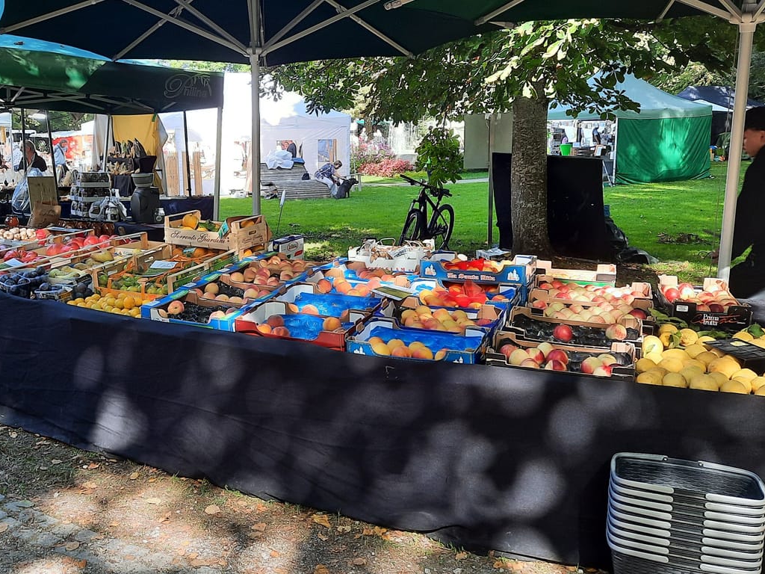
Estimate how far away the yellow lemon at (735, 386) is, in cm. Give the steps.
Endpoints: (720, 386), (750, 389)
Real size ≈ 11.4 cm
Apparent size = √((750 - 720)² + (389 - 386)²) = 30 px
Focal length ≈ 700 px
Distance from the camera = focal length × real size / apparent size = 700 × 11.4 / 30 = 266.0 cm
